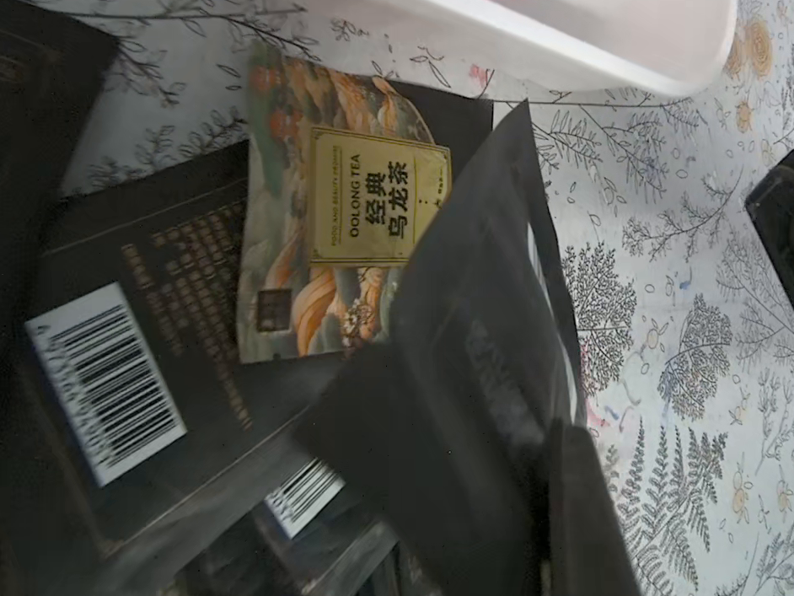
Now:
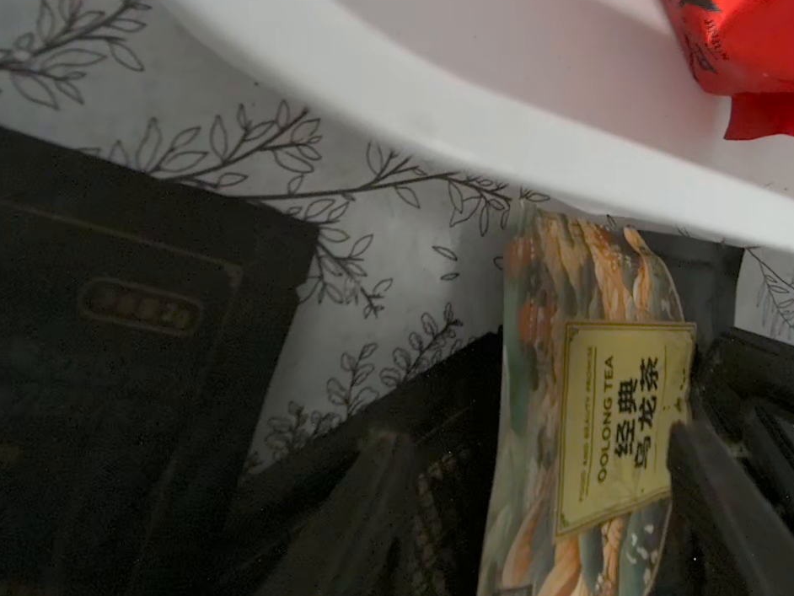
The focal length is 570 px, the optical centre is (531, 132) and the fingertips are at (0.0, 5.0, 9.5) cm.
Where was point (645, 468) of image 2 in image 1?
[401, 237]
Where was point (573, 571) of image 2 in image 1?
[329, 290]
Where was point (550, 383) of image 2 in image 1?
[299, 165]
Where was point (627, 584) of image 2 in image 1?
[386, 312]
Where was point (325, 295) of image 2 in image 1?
[129, 87]
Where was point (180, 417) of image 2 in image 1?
[12, 130]
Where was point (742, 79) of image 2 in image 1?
out of view
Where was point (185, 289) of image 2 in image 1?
[12, 56]
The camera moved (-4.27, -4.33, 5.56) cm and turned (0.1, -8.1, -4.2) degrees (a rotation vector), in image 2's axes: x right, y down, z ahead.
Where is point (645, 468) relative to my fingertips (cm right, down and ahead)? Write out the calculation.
In image 1: (401, 237)
Lens distortion: small
Corrected for the turn = (401, 237) rotated by (-0.1, 8.1, 4.2) degrees = (476, 229)
Disparity in y = 229 - 468 = -239 px
Pixels from centre = 229 - 132 = 97 px
Depth = (focal length * move down - pixels from centre * move ahead) / disparity = (570 * (-4.33) - 97 * 5.56) / (-239) = (-2468.1 - 539.32) / (-239) = -3007.42 / (-239) = 12.6 cm
Right of the camera: about 2.5 cm
Down from the camera: about 6.9 cm
Offset = (right, down, depth) - fingertips = (2.5, 6.9, 12.6) - (0.0, 5.0, 9.5) = (2.5, 1.9, 3.1) cm
Is that point where the fingertips would close? no
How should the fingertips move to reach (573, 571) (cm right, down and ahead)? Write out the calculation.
In image 1: (329, 290)
Lens distortion: small
Corrected for the turn = (329, 290) rotated by (-0.1, 8.1, 4.2) degrees = (405, 273)
Disparity in y = 273 - 571 = -298 px
Pixels from centre = 273 - 132 = 141 px
Depth = (focal length * move down - pixels from centre * move ahead) / disparity = (570 * (-4.33) - 141 * 5.56) / (-298) = (-2468.1 - 783.96) / (-298) = -3252.06 / (-298) = 10.9 cm
Right of the camera: about 0.8 cm
Down from the camera: about 7.9 cm
Offset = (right, down, depth) - fingertips = (0.8, 7.9, 10.9) - (0.0, 5.0, 9.5) = (0.8, 2.9, 1.4) cm
Is that point where the fingertips would close? no
